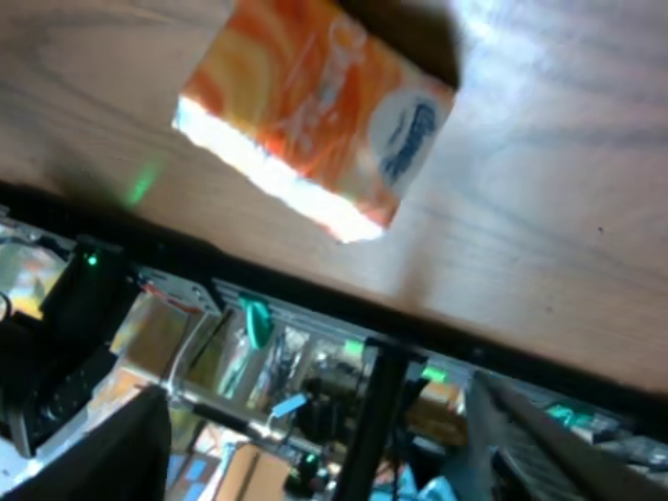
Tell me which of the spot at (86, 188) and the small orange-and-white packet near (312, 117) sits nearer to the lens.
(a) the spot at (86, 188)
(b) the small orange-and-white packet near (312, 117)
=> b
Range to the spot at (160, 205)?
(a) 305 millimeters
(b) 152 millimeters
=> a
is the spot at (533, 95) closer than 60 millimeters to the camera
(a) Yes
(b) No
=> b
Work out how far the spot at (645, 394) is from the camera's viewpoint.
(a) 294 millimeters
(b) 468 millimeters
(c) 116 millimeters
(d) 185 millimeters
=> a
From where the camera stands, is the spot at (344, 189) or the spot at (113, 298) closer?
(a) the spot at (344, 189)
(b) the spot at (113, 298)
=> a
